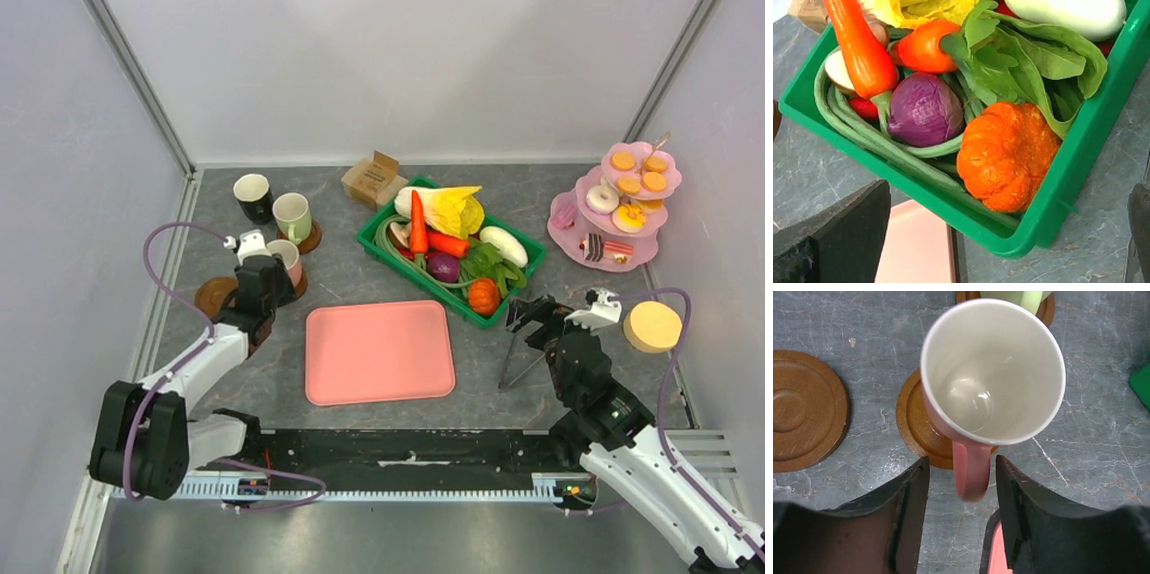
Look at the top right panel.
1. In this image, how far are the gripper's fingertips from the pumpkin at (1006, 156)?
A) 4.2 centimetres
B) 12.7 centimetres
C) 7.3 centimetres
B
